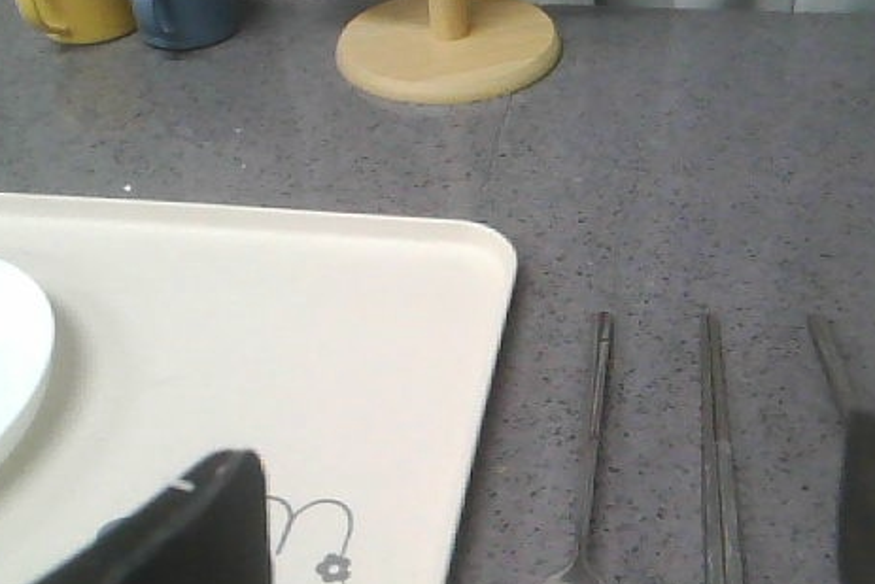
Along where the gripper points, the separation between its tips and the thin shiny metal handle at 605,326 is 0.274 meters.
To bring the tool in line with the thin shiny metal handle at 605,326, nudge it right.
